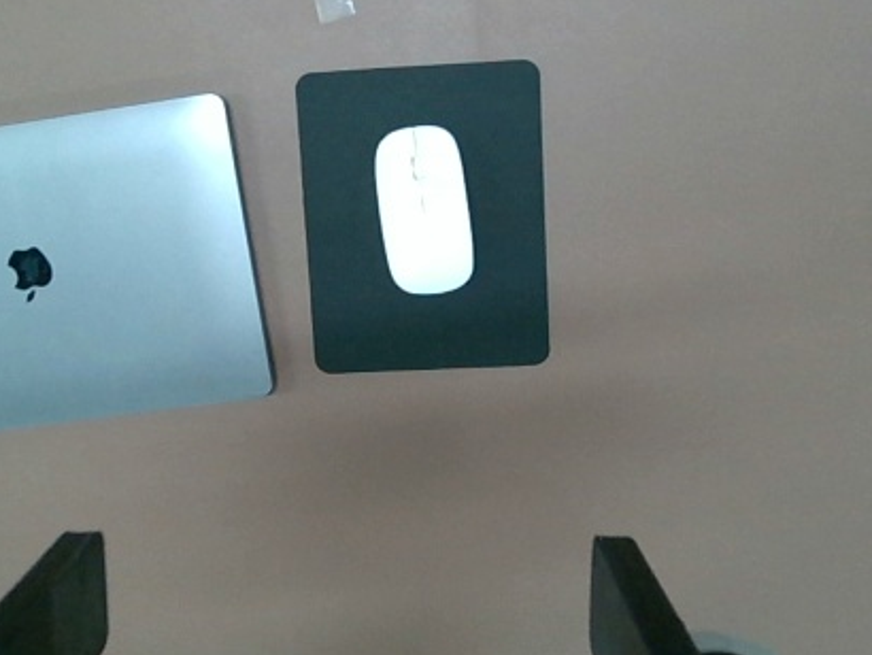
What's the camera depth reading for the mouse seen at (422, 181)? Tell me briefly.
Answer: 55.2cm or so.
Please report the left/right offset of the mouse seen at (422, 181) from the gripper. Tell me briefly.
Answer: 2.3cm to the right, approximately.
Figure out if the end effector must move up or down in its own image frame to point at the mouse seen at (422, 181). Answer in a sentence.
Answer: It's up.
